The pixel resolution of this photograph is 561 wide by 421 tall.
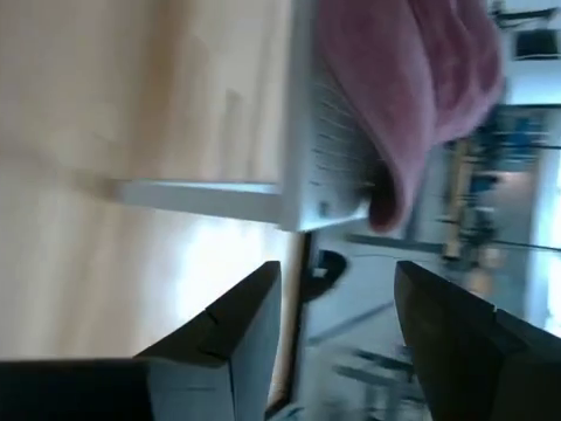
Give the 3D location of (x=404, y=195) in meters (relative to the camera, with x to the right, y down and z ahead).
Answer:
(0.071, -0.008, 0.211)

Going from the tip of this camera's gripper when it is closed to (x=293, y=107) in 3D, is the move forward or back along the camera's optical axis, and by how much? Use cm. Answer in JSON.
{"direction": "forward", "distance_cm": 6.7}

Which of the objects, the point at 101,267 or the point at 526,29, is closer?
the point at 101,267

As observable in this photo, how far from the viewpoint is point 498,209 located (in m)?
3.405

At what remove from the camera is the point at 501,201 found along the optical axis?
11.130 ft

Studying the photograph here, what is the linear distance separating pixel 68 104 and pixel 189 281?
16.1cm

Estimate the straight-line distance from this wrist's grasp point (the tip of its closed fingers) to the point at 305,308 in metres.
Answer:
0.397

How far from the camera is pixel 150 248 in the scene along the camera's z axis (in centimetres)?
28.0

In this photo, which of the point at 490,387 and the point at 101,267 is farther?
the point at 101,267

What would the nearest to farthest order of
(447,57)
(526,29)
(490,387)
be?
(490,387) < (447,57) < (526,29)

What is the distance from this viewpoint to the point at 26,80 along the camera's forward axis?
20.0 centimetres

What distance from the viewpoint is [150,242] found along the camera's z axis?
0.280 meters

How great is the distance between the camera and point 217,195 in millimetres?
209

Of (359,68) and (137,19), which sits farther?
(137,19)

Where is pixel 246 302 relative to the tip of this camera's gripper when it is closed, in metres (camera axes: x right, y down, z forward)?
(-0.025, 0.000, -0.029)

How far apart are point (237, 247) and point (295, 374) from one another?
0.691 feet

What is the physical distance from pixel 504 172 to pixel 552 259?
88.3 cm

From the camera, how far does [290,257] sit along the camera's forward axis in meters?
0.476

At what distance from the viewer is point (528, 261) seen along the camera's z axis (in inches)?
129.99

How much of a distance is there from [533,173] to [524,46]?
1164 mm

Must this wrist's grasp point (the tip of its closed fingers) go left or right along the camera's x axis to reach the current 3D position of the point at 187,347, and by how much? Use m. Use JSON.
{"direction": "left", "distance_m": 0.033}

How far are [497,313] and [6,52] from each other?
0.233m

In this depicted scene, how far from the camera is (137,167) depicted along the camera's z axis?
0.871ft

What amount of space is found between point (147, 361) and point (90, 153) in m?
0.226

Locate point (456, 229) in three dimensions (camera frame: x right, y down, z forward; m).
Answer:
(1.436, 0.157, 3.004)

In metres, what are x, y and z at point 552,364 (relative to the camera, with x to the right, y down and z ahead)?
(0.035, 0.020, 0.047)

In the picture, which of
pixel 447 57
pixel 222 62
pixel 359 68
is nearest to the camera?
pixel 359 68
